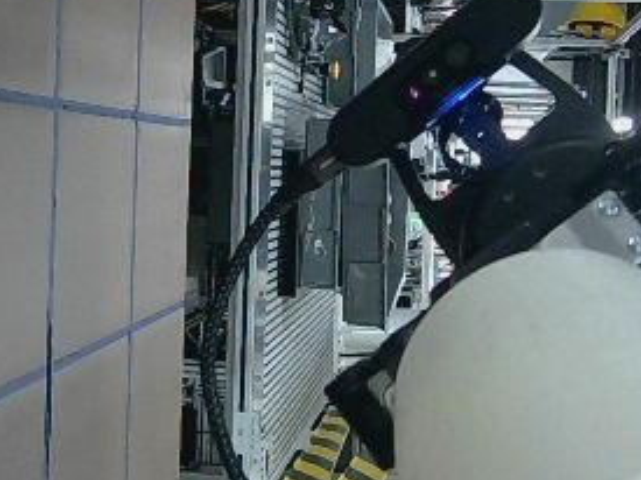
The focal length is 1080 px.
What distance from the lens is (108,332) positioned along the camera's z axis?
1.141 m

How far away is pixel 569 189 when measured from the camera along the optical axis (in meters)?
0.308

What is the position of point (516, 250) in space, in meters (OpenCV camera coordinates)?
(0.054, 0.003, 0.300)

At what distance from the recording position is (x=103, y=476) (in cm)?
115.1

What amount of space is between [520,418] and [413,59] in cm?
24.4

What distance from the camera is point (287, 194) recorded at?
410 mm

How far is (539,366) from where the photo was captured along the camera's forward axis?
0.500 feet

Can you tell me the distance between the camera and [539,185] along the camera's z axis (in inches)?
12.55

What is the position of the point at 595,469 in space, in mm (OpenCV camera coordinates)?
(31, 26, 124)

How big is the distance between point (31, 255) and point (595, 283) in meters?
0.803

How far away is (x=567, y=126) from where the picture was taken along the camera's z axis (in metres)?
0.337

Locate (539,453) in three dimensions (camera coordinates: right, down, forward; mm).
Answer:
(27, 26, 132)

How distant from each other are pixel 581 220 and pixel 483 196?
0.148 ft

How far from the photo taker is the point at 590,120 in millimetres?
337

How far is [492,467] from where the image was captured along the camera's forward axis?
0.137 m
